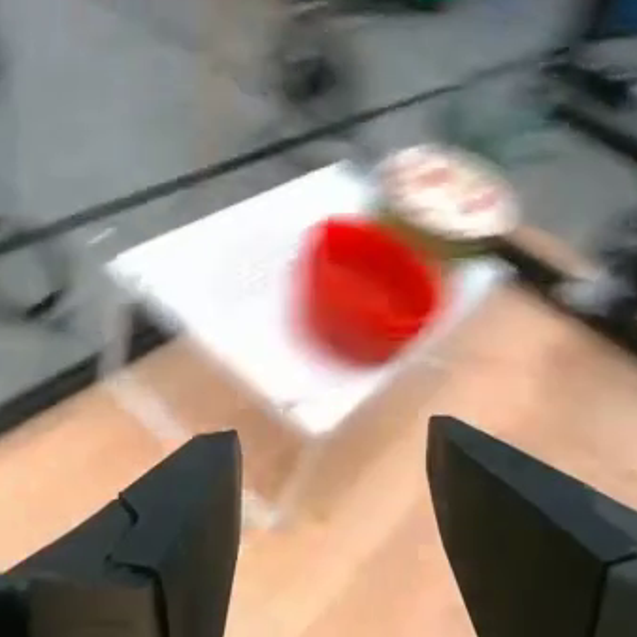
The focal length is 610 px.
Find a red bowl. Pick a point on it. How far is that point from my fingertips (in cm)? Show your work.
Where the fingertips would meet: pixel (329, 438), depth ≈ 11.0 cm
Red bowl: pixel (391, 306), depth ≈ 54.3 cm
Ahead = object depth - fingertip depth = 54.3 - 11.0 = 43.3 cm
Right of the fingertips ≈ 9.5 cm
Down from the fingertips ≈ -4.2 cm
Total distance = √(ahead² + right² + down²) = √(43.3² + 9.5² + (-4.2)²) = 44.5 cm
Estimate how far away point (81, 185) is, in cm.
227.0
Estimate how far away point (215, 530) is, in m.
0.08
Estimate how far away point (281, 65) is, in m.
3.29
